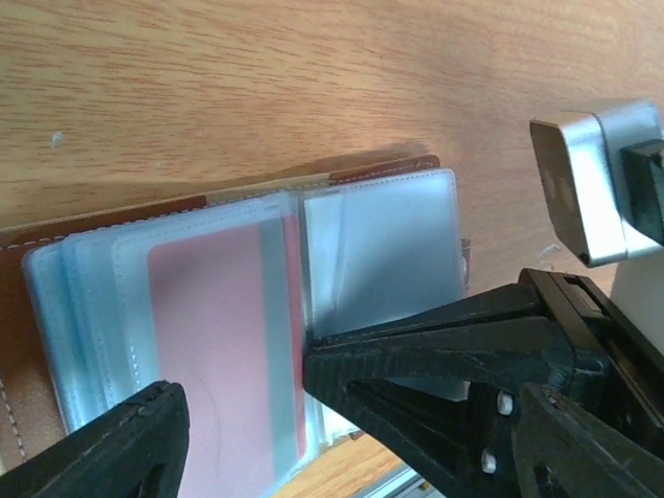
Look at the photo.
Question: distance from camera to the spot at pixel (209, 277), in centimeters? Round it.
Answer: 13

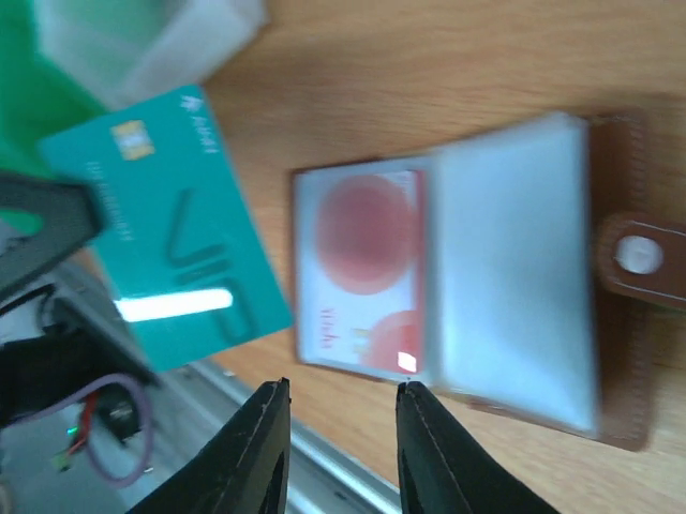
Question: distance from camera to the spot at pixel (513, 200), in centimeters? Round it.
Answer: 13

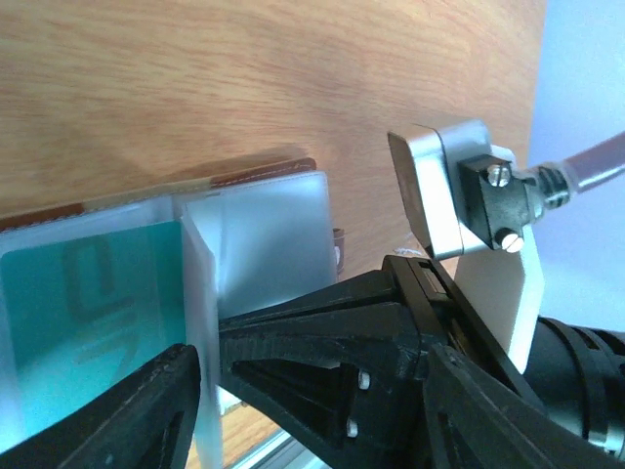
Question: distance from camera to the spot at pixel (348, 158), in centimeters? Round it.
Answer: 21

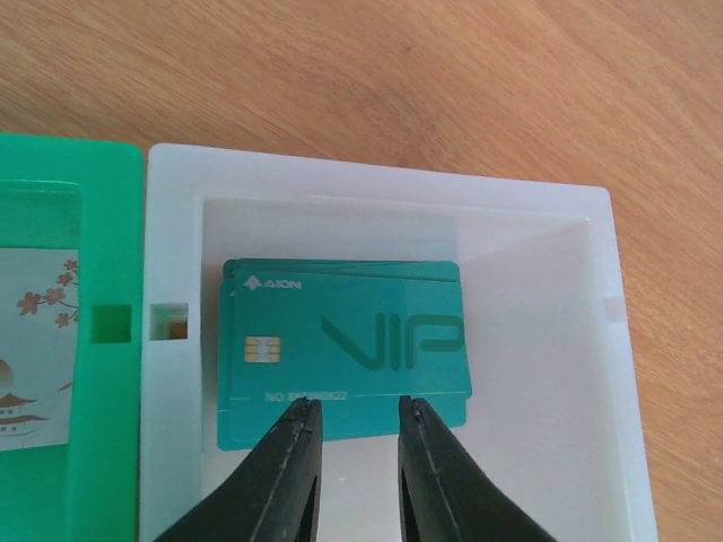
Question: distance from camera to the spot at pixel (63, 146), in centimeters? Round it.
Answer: 8

